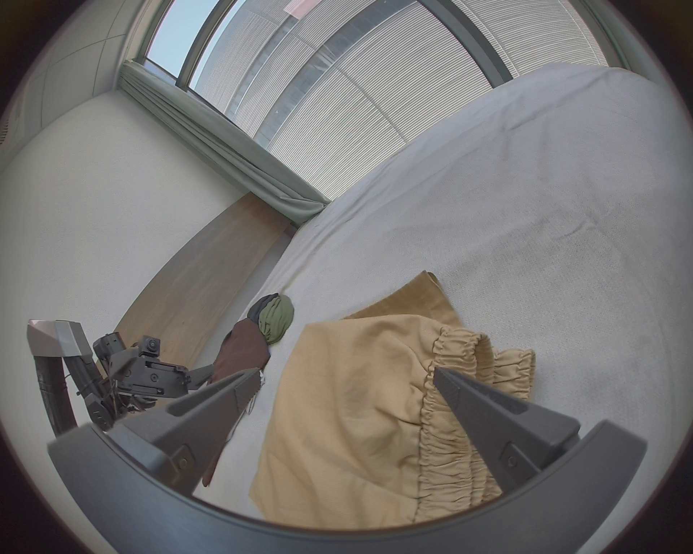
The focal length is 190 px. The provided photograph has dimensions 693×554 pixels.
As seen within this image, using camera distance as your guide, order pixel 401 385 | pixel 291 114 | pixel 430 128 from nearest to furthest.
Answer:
pixel 401 385 < pixel 430 128 < pixel 291 114

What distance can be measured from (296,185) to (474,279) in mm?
1236

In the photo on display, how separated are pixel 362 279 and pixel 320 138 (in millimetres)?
1117

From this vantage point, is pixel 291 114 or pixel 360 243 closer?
pixel 360 243

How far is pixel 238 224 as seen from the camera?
106.5 centimetres

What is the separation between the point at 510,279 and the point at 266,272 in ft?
3.79

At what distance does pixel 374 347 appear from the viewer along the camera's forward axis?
150 millimetres

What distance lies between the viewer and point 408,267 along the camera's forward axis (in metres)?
0.23

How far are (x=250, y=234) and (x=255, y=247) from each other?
9.0 centimetres

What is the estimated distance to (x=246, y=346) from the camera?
41.7cm

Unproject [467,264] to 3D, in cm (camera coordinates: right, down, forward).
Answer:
(12.0, -1.3, 16.5)

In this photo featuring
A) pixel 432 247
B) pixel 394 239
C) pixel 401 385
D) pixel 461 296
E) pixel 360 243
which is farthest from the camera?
pixel 360 243

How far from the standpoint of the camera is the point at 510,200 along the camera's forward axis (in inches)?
6.37

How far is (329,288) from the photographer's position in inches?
14.26

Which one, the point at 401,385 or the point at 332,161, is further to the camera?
the point at 332,161

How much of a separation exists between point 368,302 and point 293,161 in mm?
1229

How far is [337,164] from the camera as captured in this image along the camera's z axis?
1.09m

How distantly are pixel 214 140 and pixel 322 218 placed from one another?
3.136 ft

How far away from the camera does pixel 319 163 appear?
109.9 cm

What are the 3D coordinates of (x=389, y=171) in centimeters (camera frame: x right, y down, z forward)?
(16.8, -40.1, 64.1)

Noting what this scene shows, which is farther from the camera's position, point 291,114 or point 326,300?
point 291,114

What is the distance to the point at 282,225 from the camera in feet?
4.26

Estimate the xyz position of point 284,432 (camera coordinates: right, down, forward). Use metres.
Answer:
(-0.059, 0.150, 0.144)
